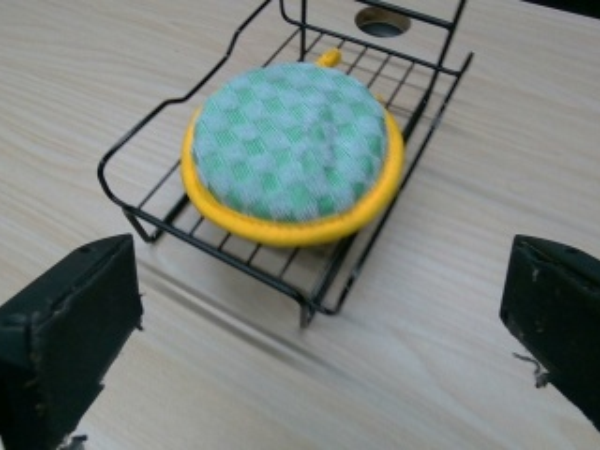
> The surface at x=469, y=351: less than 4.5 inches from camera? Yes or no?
no
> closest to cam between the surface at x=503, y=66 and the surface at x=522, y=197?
surface at x=522, y=197
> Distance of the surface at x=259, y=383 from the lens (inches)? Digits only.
8.1
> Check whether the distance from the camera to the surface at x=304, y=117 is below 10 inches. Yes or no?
yes
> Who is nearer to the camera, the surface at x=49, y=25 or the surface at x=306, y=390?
surface at x=306, y=390
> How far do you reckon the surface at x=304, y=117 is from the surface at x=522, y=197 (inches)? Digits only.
6.2
